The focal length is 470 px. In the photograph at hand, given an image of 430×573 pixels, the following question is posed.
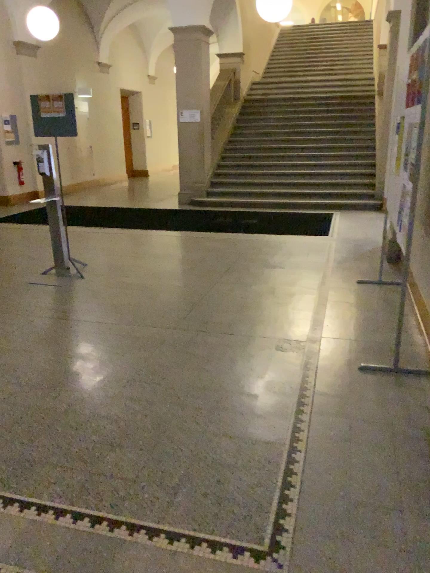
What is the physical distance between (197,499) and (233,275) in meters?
3.09

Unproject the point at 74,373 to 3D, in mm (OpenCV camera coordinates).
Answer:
(-881, 588, 2975)

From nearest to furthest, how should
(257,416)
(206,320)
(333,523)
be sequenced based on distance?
(333,523) < (257,416) < (206,320)

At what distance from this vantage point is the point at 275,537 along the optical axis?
5.76ft

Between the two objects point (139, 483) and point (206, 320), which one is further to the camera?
point (206, 320)

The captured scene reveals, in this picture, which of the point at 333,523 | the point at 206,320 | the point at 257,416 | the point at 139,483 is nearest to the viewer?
the point at 333,523

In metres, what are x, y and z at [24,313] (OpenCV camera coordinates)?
(-1.59, 0.28, 3.98)

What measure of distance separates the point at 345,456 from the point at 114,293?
2813 millimetres

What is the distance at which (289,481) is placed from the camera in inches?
80.0

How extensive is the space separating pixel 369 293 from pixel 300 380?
1.76 m

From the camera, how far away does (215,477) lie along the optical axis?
2068mm

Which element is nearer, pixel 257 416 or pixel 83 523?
pixel 83 523

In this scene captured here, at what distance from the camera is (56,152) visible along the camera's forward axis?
15.8 ft

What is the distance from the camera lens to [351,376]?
288cm

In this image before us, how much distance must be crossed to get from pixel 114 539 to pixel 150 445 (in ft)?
1.84

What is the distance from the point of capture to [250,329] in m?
3.59

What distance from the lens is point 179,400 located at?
2.67 meters

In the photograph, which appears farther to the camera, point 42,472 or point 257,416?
point 257,416

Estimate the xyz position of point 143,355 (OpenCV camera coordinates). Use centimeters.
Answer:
(-48, 51, 321)

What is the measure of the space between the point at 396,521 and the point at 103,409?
153cm

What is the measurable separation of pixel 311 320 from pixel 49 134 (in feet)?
10.5

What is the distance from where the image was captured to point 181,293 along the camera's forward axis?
4395mm

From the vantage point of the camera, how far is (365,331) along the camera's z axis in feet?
11.5
